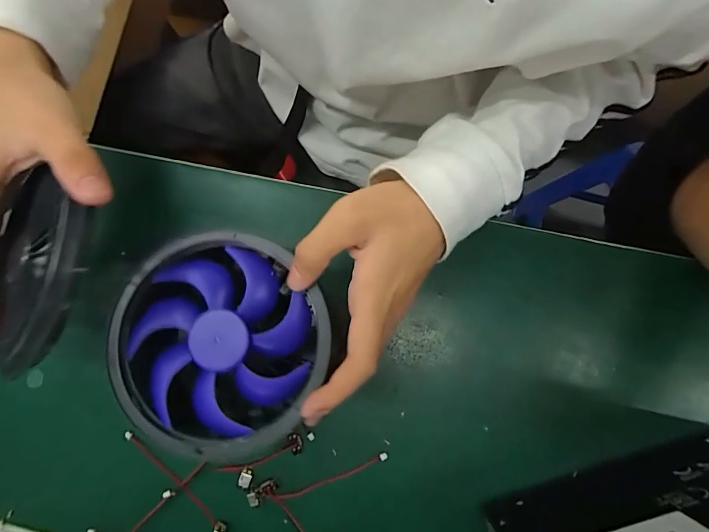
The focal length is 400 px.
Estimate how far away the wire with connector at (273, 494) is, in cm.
28.8
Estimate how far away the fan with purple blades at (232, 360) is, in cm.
25.9
